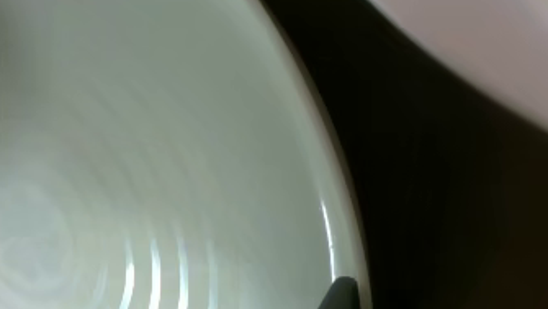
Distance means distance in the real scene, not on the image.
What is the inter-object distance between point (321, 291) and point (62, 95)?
0.248 feet

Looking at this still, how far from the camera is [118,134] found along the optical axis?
0.129 m

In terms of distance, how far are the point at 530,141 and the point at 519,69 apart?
1.3 centimetres

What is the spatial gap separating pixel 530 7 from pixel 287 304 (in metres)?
0.077

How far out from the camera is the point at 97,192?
0.447ft

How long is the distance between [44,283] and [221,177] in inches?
2.51

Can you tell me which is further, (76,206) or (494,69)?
(76,206)

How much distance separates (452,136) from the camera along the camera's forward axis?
0.094 metres

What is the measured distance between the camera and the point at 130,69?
12.2 cm

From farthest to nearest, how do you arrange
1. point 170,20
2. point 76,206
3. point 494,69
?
point 76,206
point 170,20
point 494,69

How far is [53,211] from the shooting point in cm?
14.4

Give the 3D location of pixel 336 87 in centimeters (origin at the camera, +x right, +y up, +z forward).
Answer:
(1.2, 1.3, 10.3)

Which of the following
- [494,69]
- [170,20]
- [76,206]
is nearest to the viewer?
[494,69]

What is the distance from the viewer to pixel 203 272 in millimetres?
127

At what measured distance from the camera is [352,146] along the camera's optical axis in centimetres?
10.4

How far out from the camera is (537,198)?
8.9cm

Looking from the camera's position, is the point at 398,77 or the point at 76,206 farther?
the point at 76,206

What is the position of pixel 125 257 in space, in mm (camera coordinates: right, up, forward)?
(-34, -24, 137)

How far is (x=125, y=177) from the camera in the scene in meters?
0.131

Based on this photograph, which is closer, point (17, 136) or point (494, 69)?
point (494, 69)

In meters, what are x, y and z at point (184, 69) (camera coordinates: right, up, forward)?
(-0.018, 0.018, 0.115)
